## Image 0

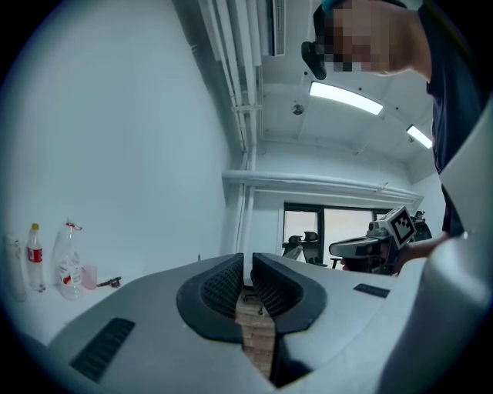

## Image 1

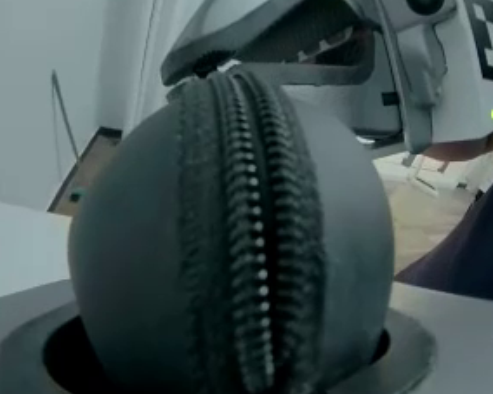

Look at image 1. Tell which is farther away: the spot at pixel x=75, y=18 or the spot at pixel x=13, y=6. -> Farther: the spot at pixel x=75, y=18
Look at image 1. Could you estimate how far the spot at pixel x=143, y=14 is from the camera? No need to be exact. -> About 133 cm from the camera.
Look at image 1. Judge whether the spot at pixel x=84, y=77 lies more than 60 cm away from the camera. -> yes
